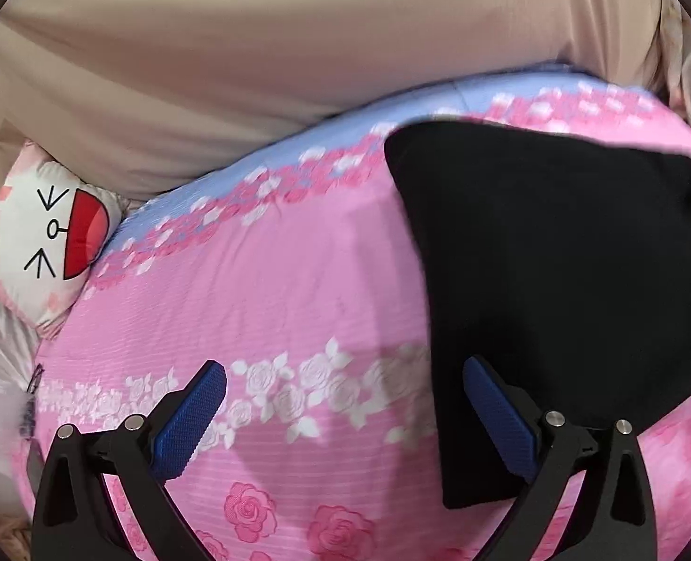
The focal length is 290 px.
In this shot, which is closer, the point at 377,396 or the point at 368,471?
the point at 368,471

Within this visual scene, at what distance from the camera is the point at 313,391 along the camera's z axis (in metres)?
0.163

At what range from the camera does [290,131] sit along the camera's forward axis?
42.5cm

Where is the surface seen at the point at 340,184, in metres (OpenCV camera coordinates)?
(-0.005, -0.100, 0.293)

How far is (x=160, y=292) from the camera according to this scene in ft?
0.953

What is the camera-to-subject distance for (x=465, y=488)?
0.094 m

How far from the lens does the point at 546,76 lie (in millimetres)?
326

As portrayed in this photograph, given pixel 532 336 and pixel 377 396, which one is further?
pixel 377 396

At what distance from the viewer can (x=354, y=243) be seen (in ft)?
0.754

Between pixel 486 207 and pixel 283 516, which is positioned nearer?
pixel 283 516

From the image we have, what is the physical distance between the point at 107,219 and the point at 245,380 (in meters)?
0.571

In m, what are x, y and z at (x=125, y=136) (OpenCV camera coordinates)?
(-0.378, -0.247, 0.347)

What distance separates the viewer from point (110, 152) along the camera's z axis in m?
0.367

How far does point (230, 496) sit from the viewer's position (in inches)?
5.11

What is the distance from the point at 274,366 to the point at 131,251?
422 millimetres

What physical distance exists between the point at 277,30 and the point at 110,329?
43.3 centimetres

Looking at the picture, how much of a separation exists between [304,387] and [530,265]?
147mm
